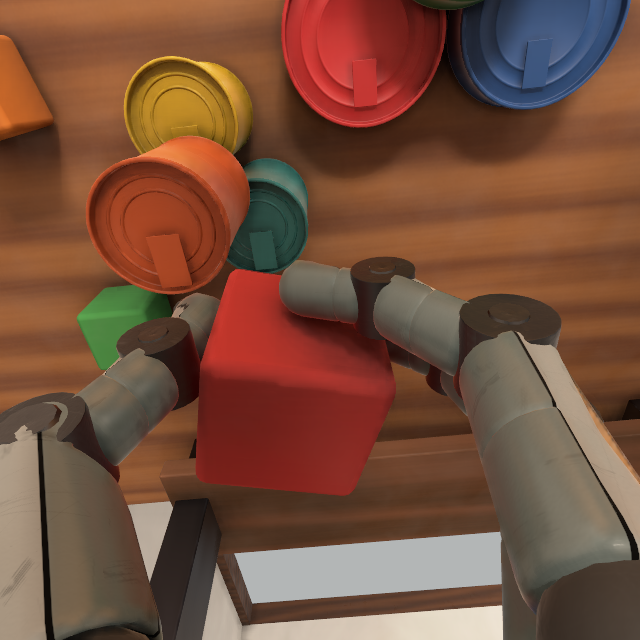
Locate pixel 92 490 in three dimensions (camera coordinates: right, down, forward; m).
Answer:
(-0.037, 0.028, 0.066)

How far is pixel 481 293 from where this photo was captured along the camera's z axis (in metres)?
0.344

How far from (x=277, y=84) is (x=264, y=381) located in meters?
0.235

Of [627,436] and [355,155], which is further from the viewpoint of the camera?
[627,436]

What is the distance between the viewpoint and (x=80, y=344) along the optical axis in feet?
1.179

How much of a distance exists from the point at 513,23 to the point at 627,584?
0.282 meters

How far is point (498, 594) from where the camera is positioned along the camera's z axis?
6.798 ft

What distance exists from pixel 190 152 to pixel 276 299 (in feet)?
0.325

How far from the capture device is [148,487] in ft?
1.501

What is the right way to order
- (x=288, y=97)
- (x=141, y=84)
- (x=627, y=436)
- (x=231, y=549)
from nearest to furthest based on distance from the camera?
(x=141, y=84) → (x=288, y=97) → (x=627, y=436) → (x=231, y=549)

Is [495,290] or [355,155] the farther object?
[495,290]

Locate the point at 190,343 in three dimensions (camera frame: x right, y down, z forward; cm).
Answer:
(-3.3, 0.6, 10.5)

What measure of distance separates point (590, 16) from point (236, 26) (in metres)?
0.203

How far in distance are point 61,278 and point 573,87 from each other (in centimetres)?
38.3

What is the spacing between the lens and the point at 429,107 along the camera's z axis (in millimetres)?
272

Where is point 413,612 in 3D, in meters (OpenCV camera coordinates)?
(0.468, 1.463, 2.040)

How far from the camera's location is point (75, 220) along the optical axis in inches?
11.96

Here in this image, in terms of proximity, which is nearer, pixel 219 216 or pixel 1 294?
pixel 219 216

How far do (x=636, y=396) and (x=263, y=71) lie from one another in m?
0.448

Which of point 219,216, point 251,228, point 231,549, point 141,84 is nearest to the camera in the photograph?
point 219,216

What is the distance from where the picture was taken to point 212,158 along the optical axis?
19.0 centimetres

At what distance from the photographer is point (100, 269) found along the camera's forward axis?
0.324m

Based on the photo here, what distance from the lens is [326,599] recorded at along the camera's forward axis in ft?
6.986
